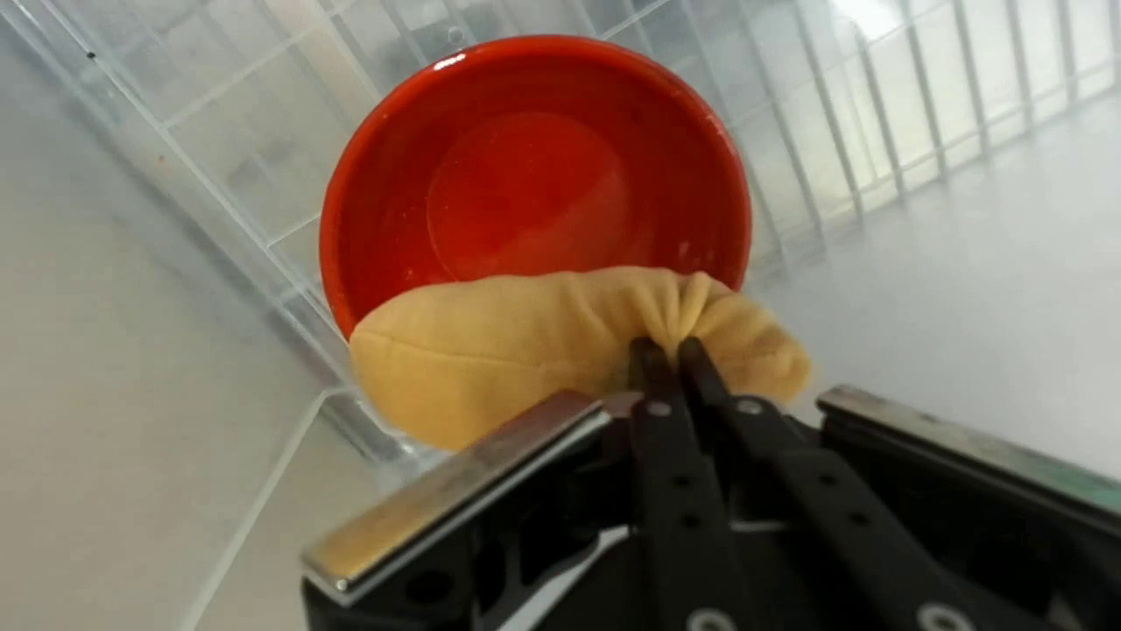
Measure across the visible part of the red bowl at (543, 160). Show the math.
Physical size: about 14.1 cm
Opposite edges: (325, 201), (734, 148)
Size in the image = sqrt((734 - 325)^2 + (201 - 148)^2) = 412 px
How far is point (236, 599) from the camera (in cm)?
22.4
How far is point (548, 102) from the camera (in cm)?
24.6
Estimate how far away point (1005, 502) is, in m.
0.10
